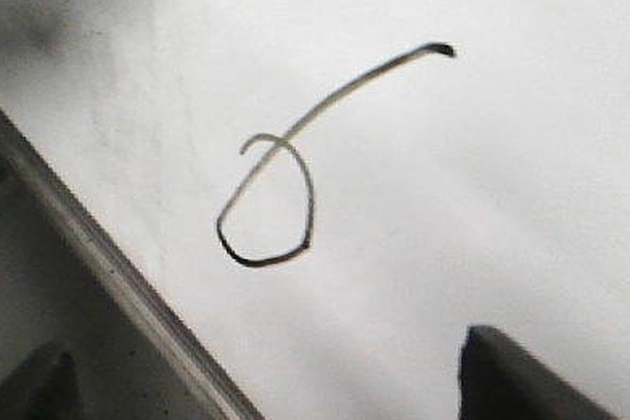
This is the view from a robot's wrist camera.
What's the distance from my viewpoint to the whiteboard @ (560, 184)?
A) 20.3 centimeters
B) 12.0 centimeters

A

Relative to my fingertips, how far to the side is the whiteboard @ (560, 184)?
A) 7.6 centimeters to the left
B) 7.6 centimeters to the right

B

